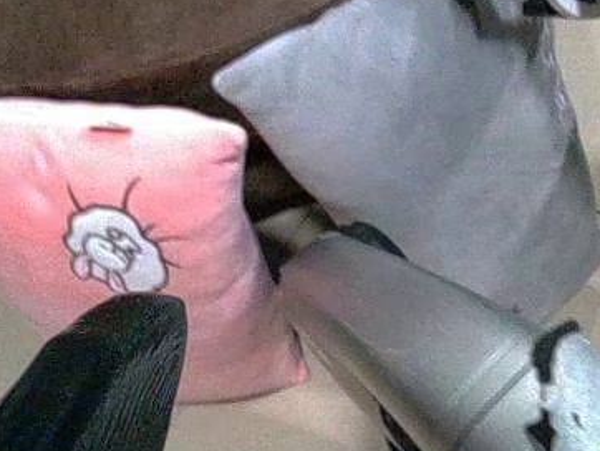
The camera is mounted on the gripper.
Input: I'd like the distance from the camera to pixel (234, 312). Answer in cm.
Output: 52.8 cm
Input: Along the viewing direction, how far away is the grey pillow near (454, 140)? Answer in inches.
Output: 18.4 in
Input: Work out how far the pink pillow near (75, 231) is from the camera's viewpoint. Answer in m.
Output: 0.457 m
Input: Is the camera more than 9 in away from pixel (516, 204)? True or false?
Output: true
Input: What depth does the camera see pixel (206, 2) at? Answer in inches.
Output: 17.9 in
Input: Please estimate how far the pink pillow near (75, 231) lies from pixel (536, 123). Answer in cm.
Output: 32.7 cm
